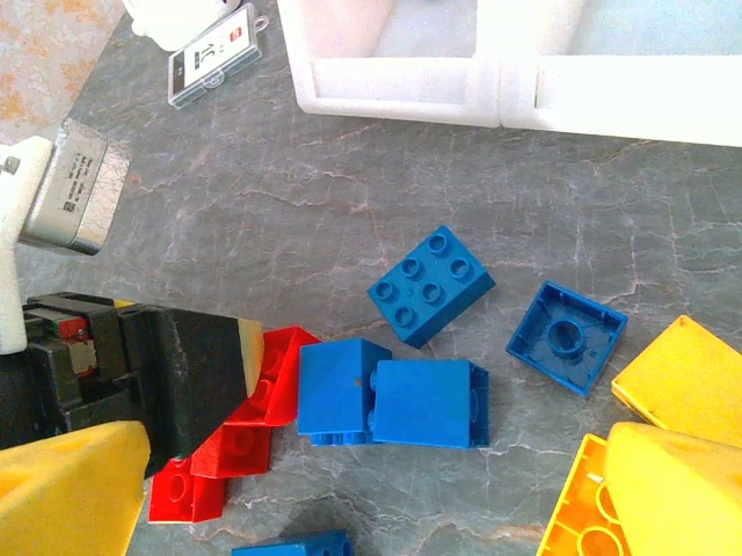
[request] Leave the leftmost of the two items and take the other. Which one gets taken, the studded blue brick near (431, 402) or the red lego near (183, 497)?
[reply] the studded blue brick
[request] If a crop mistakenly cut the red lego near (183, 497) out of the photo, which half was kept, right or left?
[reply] right
